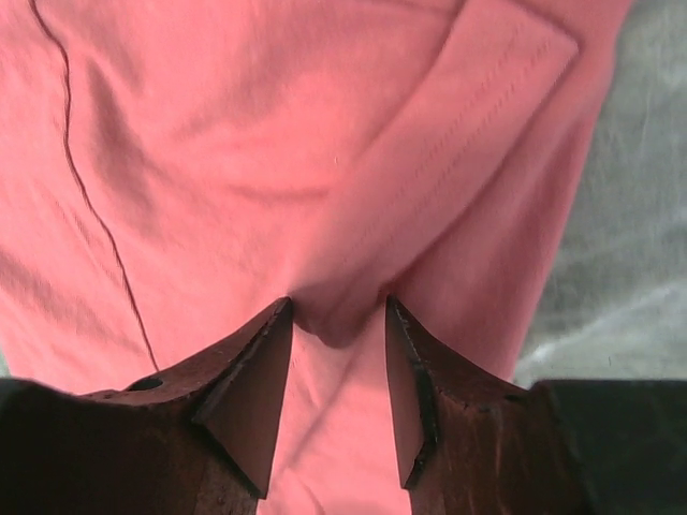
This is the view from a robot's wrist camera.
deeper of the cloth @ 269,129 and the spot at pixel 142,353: spot at pixel 142,353
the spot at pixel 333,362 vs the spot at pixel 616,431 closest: spot at pixel 616,431
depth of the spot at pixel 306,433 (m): 0.184
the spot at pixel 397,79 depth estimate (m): 0.114
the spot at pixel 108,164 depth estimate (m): 0.150
